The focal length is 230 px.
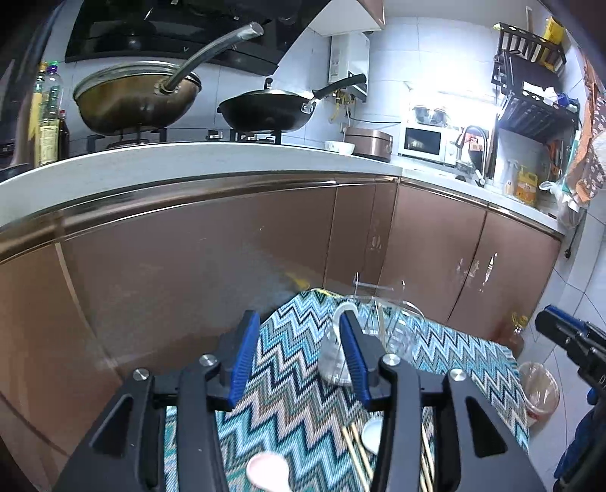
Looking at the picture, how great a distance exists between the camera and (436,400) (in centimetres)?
6.3

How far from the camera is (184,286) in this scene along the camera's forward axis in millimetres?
312

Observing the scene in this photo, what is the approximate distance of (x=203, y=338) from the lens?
371mm

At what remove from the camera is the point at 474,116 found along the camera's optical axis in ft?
3.413

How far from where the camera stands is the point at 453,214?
880mm

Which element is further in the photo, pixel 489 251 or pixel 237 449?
pixel 489 251

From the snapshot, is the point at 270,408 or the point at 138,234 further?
the point at 270,408

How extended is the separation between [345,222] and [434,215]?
576 millimetres

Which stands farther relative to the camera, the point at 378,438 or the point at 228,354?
the point at 378,438

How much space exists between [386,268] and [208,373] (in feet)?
3.998

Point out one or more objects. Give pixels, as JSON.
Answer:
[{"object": "pink spoon", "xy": [264, 470]}, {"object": "clear holder", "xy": [394, 336]}]

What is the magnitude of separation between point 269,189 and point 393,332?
1.042 ft

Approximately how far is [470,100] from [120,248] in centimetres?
192.8

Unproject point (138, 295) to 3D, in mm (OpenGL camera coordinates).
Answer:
(-215, -55, -253)

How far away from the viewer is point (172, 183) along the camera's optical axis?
0.248m

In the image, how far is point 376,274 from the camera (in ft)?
3.776

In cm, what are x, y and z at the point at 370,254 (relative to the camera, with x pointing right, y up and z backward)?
(29.9, -0.1, -95.7)

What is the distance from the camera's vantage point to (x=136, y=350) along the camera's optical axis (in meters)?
0.264
